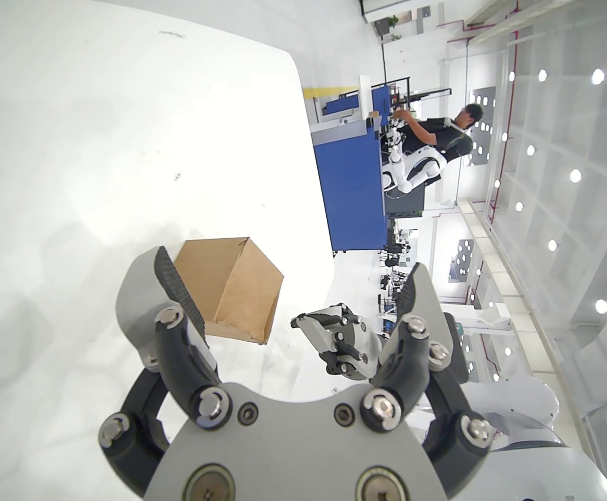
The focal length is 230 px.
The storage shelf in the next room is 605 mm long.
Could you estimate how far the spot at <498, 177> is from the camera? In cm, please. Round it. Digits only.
546
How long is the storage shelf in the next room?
The storage shelf in the next room is 605 mm long.
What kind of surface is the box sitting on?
A white tabletop
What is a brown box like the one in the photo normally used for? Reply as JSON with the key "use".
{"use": "packing and storing or shipping items"}
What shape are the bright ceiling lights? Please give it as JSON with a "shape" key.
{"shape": "round"}
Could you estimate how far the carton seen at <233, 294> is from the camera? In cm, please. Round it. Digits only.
19
